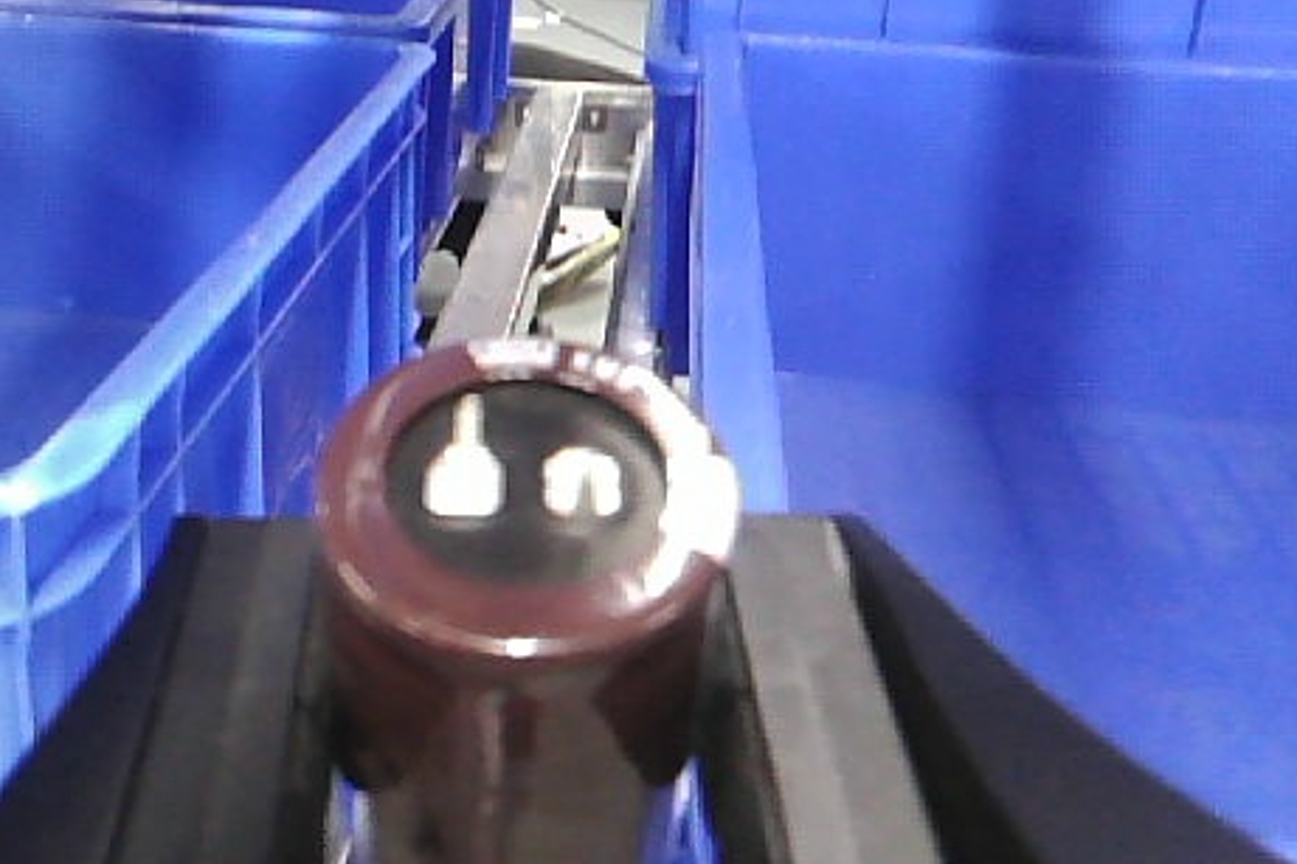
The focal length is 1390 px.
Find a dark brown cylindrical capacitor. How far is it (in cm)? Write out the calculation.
Location: (530, 510)
Endpoints: (327, 608), (693, 685)
Apparent size = sqrt((693 - 327)**2 + (685 - 608)**2) = 374 px
True size ~ 2.6 cm
Depth = focal length * true size / apparent size = 1390 * 2.6 / 374 = 9.7 cm
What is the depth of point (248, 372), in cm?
40.1
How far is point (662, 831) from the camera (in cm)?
10.9
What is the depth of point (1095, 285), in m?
0.63
